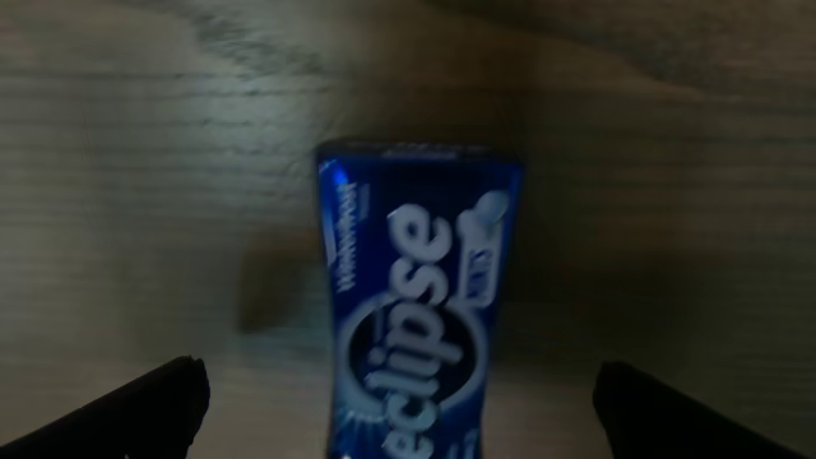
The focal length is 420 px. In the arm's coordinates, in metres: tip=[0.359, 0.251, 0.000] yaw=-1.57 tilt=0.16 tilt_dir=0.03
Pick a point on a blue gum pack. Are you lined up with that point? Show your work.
Blue gum pack: pixel (415, 293)
Going straight down, the gripper lands at: (407, 361)
Offset right in the picture ≈ 0.001 m
Offset up in the picture ≈ 0.026 m
Picture right, in the arm's axes = (cos(yaw), sin(yaw)) = (cos(-1.57), sin(-1.57)) = (0.001, -1.000)
Picture up, in the arm's axes = (-sin(yaw), cos(yaw)) = (1.000, 0.001)
Move = offset right × picture right + offset up × picture up = 0.001 × (0.001, -1.000) + 0.026 × (1.000, 0.001) = (0.026, -0.001) m
Target = tip + move = (0.359, 0.251) + (0.026, -0.001) = (0.385, 0.250) m
Distance to move = √(0.026² + (-0.001)²) = 0.026 m
Lined up (within 0.02 m)? 0.026 ≥ 0.02, so no
